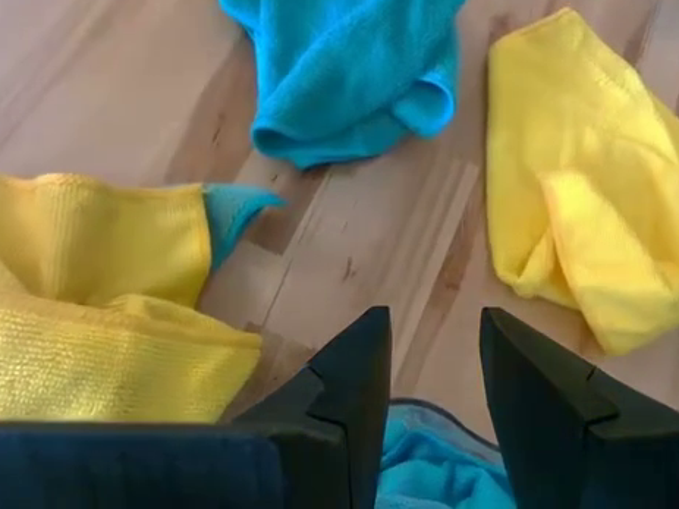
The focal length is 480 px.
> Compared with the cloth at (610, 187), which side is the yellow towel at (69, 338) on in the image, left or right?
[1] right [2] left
[2] left
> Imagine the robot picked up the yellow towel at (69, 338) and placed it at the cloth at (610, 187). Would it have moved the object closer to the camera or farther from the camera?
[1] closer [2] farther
[2] farther
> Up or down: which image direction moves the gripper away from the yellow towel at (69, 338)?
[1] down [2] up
[2] up
